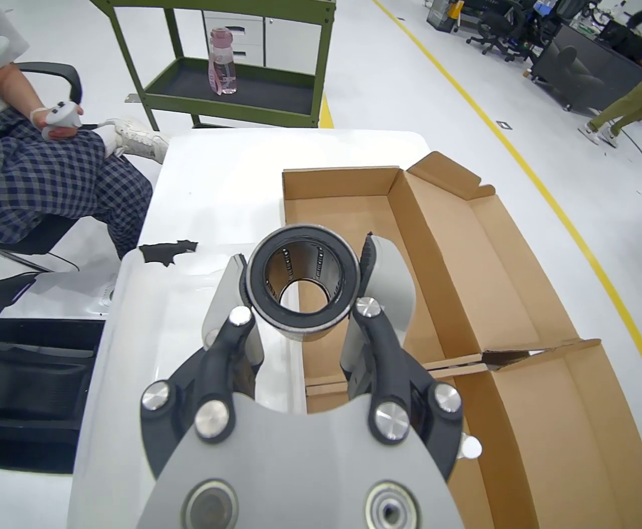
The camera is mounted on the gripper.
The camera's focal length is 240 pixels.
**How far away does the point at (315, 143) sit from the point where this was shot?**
0.54 metres

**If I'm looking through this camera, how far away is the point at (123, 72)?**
1.69 metres

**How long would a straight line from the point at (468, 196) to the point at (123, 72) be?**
2.46 metres

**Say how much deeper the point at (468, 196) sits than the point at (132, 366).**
0.19 metres

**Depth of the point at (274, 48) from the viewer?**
1.56 metres

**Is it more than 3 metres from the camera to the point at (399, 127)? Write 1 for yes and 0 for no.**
0

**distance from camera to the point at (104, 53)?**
1.82 metres

